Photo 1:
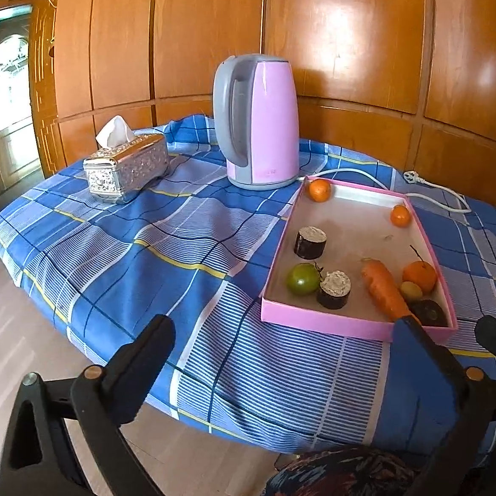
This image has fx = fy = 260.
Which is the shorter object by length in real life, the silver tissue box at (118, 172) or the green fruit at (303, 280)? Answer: The green fruit.
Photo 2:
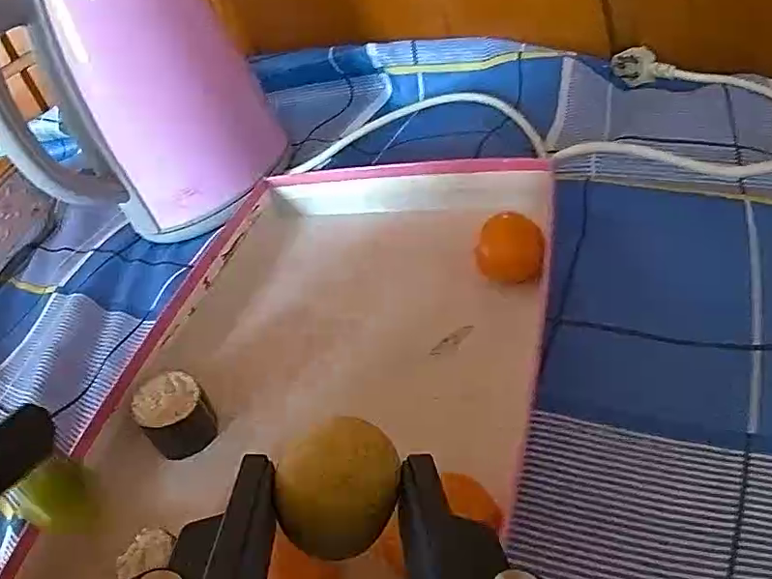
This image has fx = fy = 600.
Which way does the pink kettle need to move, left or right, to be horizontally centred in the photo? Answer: Right.
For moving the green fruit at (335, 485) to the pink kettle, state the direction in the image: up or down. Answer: Up.
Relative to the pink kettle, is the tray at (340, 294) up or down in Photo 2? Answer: Down.
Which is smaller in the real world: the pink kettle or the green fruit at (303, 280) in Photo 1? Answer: The green fruit.
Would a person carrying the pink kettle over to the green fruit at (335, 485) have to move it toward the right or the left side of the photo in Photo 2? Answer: Right.
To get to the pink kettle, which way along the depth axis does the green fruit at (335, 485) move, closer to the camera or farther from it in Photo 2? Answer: Farther.
